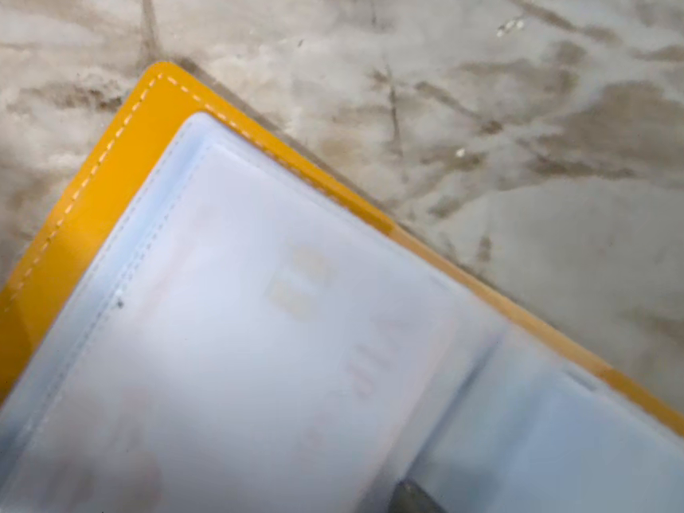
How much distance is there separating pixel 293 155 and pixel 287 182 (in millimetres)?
11

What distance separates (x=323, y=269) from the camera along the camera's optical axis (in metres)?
0.10

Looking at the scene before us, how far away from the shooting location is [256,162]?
10.0 cm

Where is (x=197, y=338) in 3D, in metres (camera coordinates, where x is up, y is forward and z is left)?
(-0.014, 0.097, 0.026)

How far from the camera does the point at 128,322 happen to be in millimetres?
95

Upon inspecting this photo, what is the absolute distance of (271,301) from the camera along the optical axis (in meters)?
0.10

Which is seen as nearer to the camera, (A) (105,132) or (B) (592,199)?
(A) (105,132)

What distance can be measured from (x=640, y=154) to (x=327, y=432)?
82 mm

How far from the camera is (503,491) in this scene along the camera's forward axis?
111 millimetres

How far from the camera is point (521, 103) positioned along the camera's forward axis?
4.95 inches

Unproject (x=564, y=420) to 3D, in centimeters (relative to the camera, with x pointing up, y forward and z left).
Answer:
(-2.6, 11.3, -3.5)

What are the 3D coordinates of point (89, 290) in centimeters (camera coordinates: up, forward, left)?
(-0.7, 9.4, 4.7)

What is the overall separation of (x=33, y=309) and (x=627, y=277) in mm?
116

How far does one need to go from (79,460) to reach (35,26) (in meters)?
0.09

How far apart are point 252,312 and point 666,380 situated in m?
0.08

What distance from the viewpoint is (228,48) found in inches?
4.37

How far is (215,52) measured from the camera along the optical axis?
110 mm

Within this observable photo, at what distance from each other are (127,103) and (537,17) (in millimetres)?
87

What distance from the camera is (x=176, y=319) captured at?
9.7 centimetres

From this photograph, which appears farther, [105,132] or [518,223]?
[518,223]
